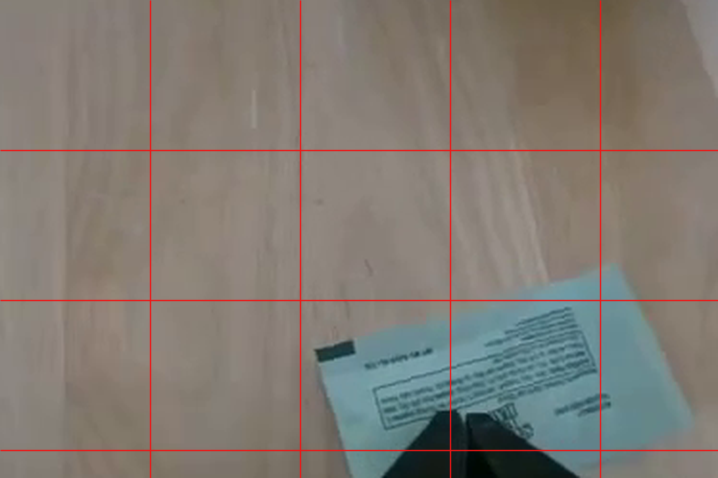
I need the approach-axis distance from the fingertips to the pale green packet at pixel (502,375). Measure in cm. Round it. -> 1 cm
